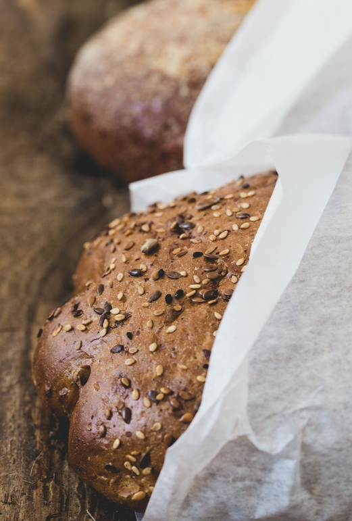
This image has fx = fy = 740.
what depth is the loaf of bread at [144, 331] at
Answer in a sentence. I'd estimate 10 in.
